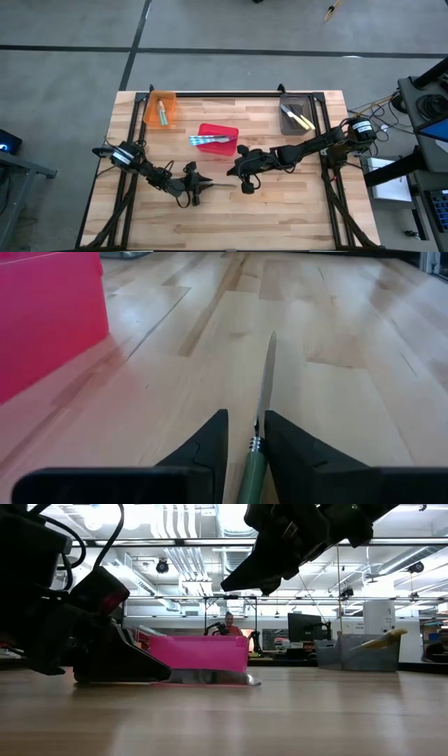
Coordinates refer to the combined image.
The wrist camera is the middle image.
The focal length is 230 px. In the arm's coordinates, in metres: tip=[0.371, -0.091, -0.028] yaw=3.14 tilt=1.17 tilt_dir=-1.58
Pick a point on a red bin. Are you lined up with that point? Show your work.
Red bin: pixel (42, 319)
Spot straight below the gripper: (243, 443)
Offset right in the image: about -0.124 m
Offset up in the image: about 0.061 m
Image right, in the arm's axes = (cos(yaw), sin(yaw)) = (cos(3.14), sin(3.14)) = (-1.000, 0.002)
Image up, in the arm's axes = (-sin(yaw), cos(yaw)) = (-0.002, -1.000)
Move = offset right * image right + offset up * image up = -0.124 * (-1.000, 0.002) + 0.061 * (-0.002, -1.000) = (0.124, -0.061) m
New position = tip + move = (0.371, -0.091) + (0.124, -0.061) = (0.495, -0.152) m
Length of the move = sqrt(0.124^2 + (-0.061)^2) = 0.138 m
Lined up (within 0.02 m)? 0.138 >= 0.02, so no
